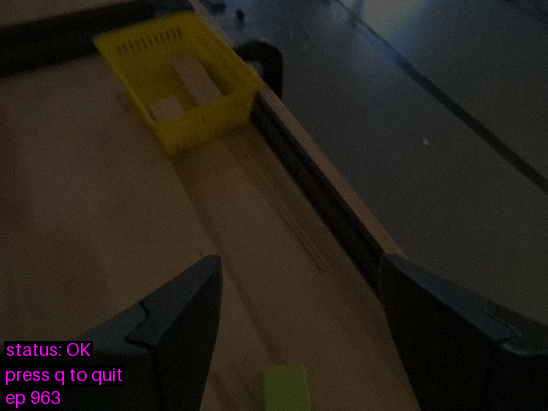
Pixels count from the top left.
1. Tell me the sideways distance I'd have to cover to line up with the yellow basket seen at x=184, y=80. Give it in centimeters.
left by 10.4
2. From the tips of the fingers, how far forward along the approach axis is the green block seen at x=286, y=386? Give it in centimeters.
8.8
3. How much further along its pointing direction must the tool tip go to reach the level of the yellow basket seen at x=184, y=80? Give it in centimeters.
33.2
